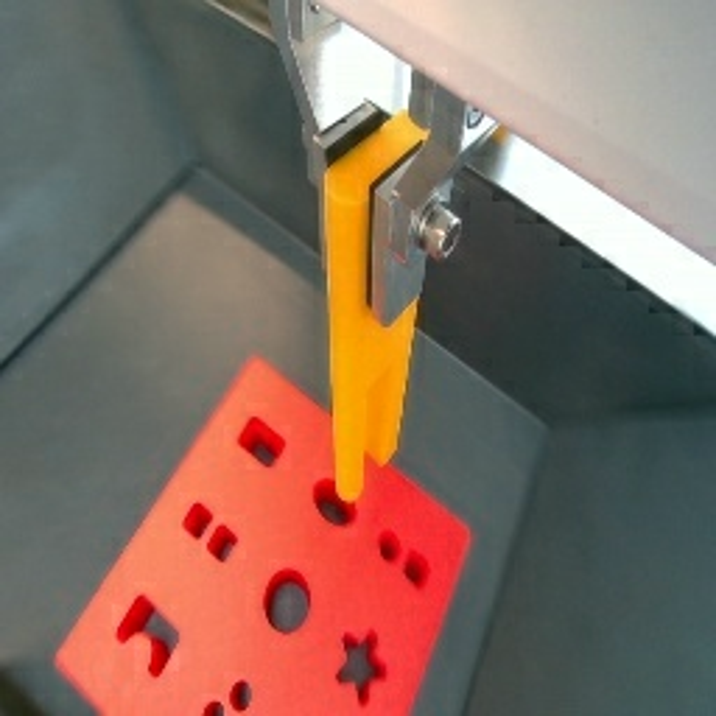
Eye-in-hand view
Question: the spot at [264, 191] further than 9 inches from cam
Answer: Yes.

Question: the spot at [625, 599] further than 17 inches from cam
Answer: No.

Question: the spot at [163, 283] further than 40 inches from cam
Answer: No.

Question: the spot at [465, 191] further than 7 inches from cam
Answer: Yes.

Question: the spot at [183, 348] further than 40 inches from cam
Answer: No.

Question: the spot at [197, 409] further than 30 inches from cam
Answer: No.

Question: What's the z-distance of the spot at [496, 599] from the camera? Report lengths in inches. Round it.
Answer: 16 inches.

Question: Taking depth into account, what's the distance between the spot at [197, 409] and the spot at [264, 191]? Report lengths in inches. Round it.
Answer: 9 inches.

